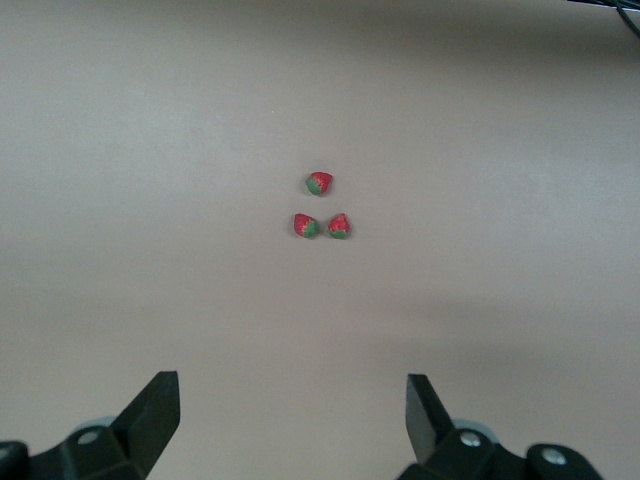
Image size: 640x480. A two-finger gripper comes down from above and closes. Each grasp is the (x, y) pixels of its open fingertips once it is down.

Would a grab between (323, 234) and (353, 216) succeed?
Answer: Yes

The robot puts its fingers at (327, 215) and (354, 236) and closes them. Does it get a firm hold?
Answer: Yes

